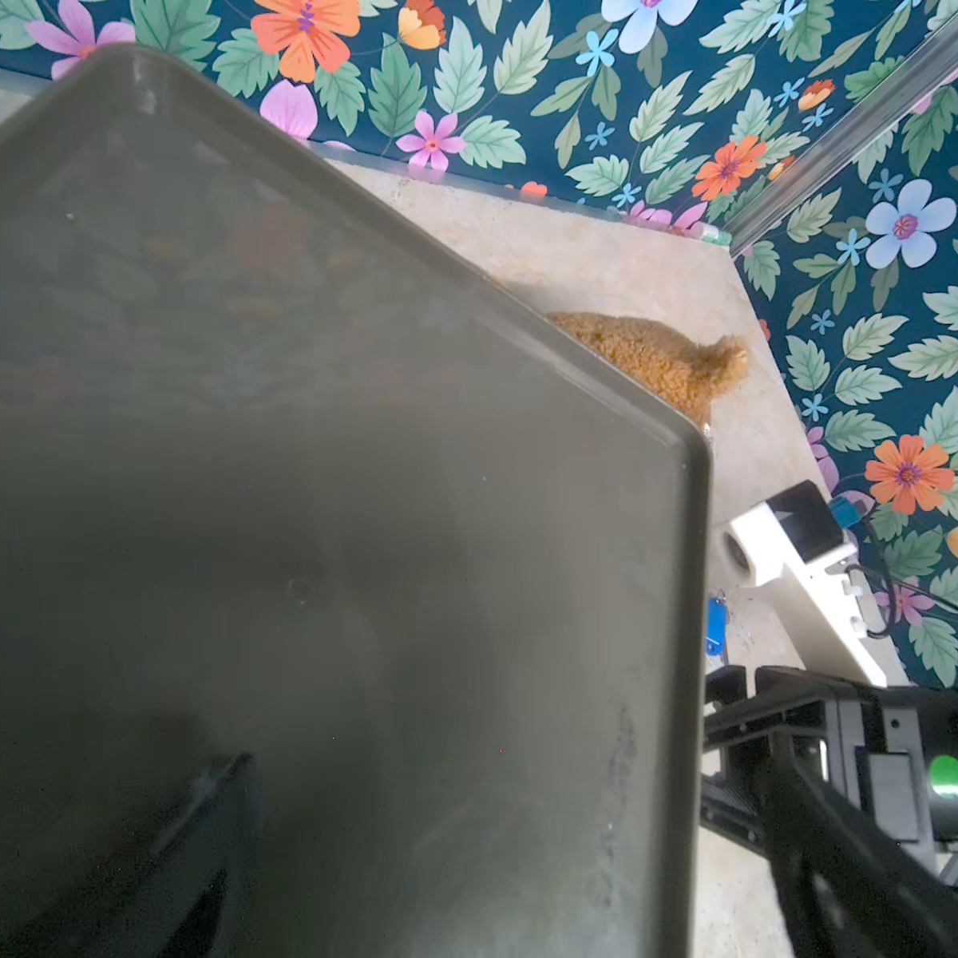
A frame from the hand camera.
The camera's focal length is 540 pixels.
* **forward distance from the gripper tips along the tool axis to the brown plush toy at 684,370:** 26.0 cm.
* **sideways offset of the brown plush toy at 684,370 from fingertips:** Right 10.2 cm.
